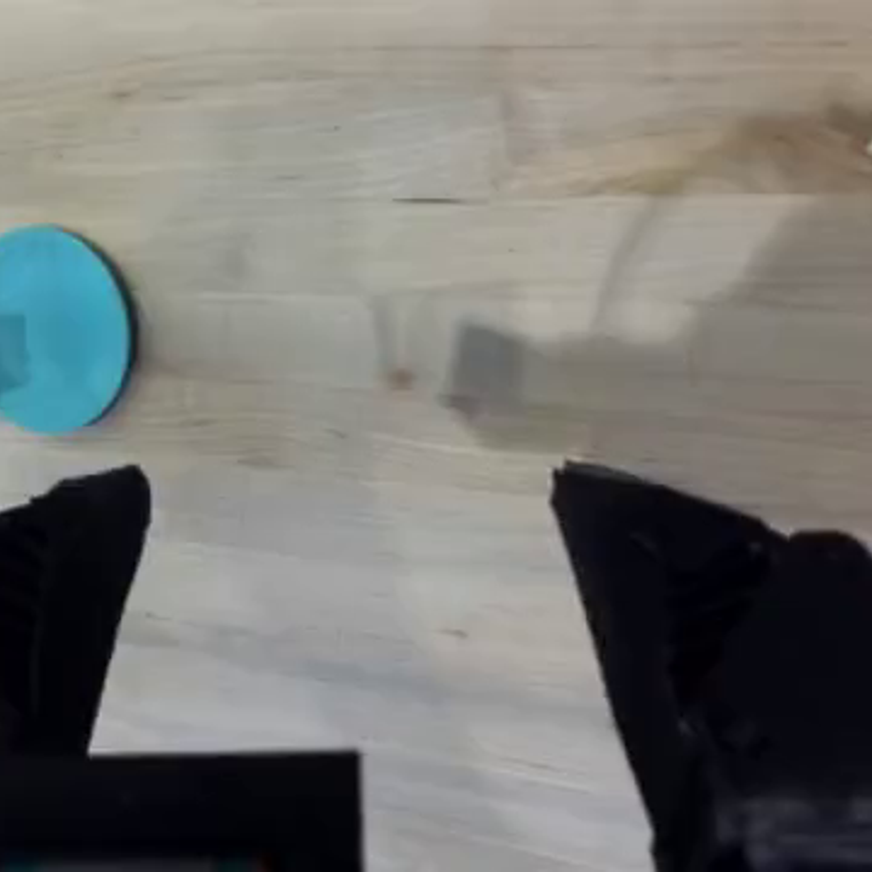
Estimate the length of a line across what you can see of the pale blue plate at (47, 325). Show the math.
Physical size ≈ 11.3 cm
Edge pixels: (14, 234), (79, 427)
Size in the image = √((79 − 14)² + (427 − 234)²) = 204 px
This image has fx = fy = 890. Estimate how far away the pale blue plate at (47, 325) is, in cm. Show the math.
Depth = focal length × physical size / size in the image = 890 × 11.3 / 204 = 49.3 cm
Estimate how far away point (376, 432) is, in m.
0.44
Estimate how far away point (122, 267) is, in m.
0.48
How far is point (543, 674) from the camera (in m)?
0.43
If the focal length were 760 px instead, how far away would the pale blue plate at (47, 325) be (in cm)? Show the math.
Depth = focal length × physical size / size in the image = 760 × 11.3 / 204 = 42.1 cm
